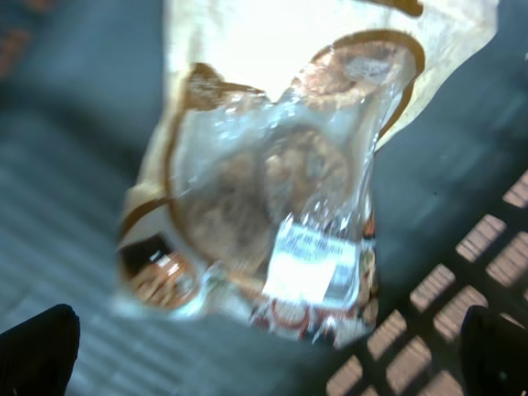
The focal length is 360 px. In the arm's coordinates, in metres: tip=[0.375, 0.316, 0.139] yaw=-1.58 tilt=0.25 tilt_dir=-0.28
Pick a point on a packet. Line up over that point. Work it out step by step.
Packet: pixel (257, 202)
Going straight down, the gripper lands at: (251, 226)
Gap right in the picture ≈ 0.004 m
Gap up in the picture ≈ 0.012 m
Picture right, in the arm's axes = (cos(yaw), sin(yaw)) = (cos(-1.58), sin(-1.58)) = (-0.009, -1.000)
Picture up, in the arm's axes = (-sin(yaw), cos(yaw)) = (1.000, -0.009)
Move = gap right × picture right + gap up × picture up = 0.004 × (-0.009, -1.000) + 0.012 × (1.000, -0.009) = (0.012, -0.004) m
Target = tip + move = (0.375, 0.316) + (0.012, -0.004) = (0.387, 0.312) m
Length of the move = √(0.012² + (-0.004)²) = 0.013 m
Lined up already (within 0.02 m)? 0.013 < 0.02, so yes
